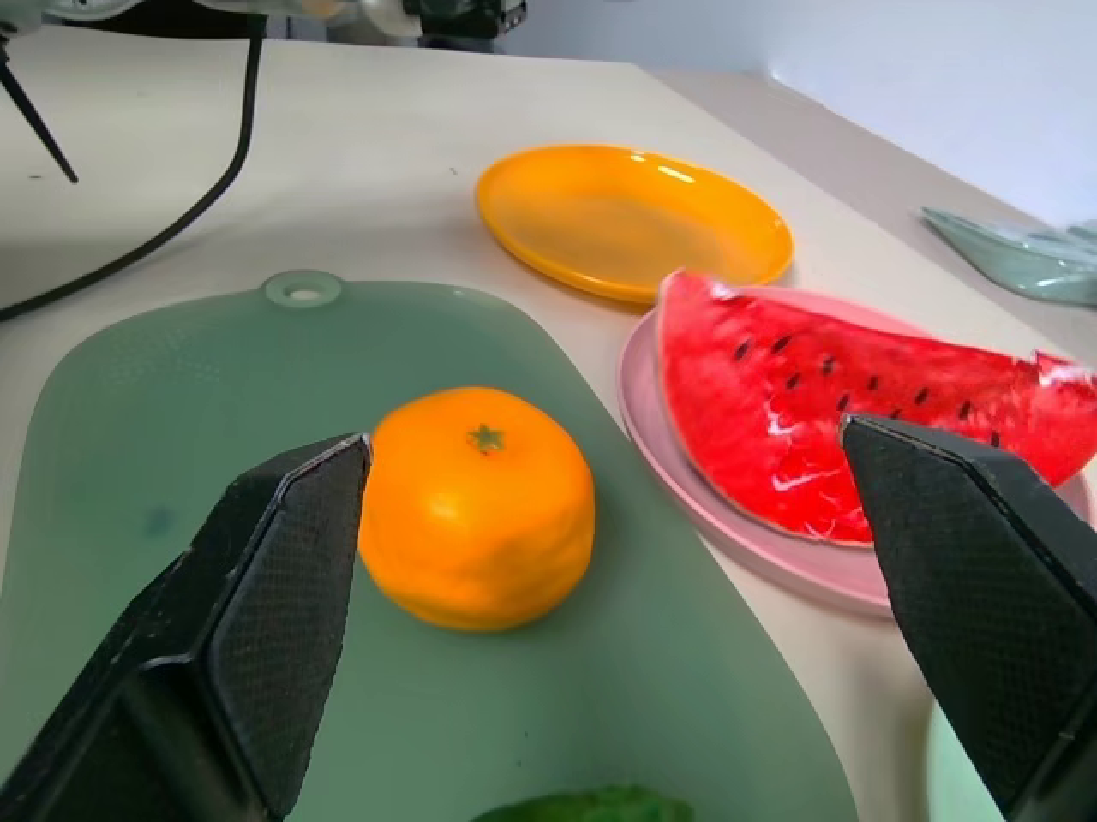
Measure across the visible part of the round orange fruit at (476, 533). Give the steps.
Real size ~ 7.1 cm
Opposite edges: (463, 630), (497, 390)
Size in the image = sqrt((497 - 463)**2 + (630 - 390)**2) = 242 px
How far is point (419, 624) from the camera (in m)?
0.203
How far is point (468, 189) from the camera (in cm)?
44.8
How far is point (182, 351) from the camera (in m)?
0.279
